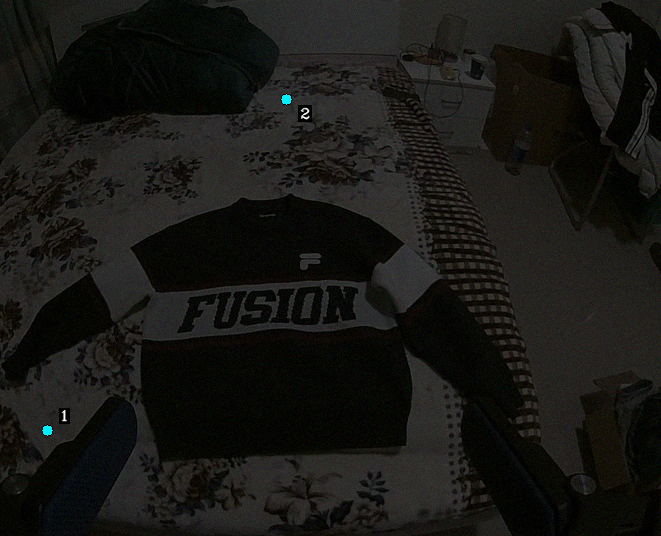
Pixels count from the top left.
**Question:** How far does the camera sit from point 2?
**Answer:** 53.3 inches

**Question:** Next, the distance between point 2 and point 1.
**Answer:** 51.3 inches

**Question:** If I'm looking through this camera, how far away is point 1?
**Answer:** 22.9 inches

